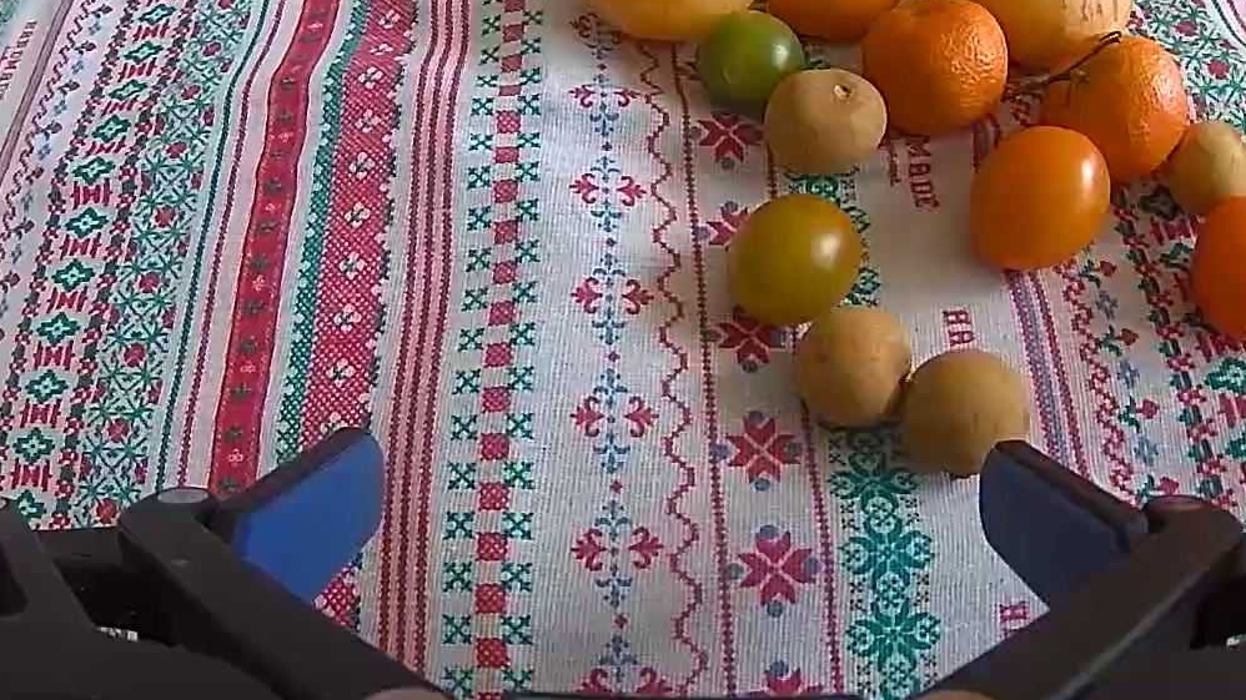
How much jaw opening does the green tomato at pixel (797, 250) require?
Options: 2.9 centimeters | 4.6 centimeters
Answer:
2.9 centimeters
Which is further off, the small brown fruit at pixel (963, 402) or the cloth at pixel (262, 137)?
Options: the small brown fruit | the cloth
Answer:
the cloth
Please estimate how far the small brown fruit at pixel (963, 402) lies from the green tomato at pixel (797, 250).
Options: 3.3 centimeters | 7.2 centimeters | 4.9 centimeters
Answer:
4.9 centimeters
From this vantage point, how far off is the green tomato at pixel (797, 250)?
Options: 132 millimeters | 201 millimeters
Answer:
201 millimeters
